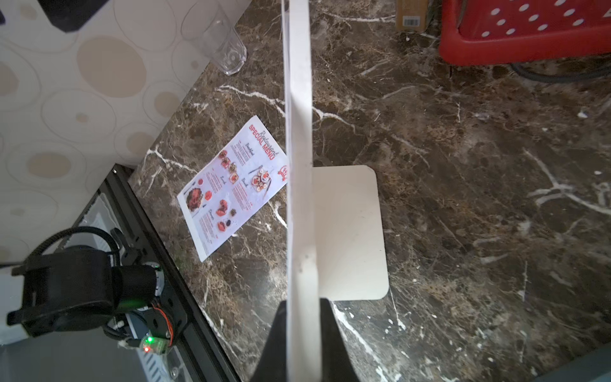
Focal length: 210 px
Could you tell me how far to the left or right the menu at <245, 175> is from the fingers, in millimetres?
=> For the menu at <245, 175>: 101 mm to the left.
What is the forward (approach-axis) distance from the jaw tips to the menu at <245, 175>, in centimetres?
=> About 26.4 cm along the axis.
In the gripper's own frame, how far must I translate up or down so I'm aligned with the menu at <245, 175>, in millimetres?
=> The gripper's vertical error to the menu at <245, 175>, expressed in its own frame, is 51 mm down.
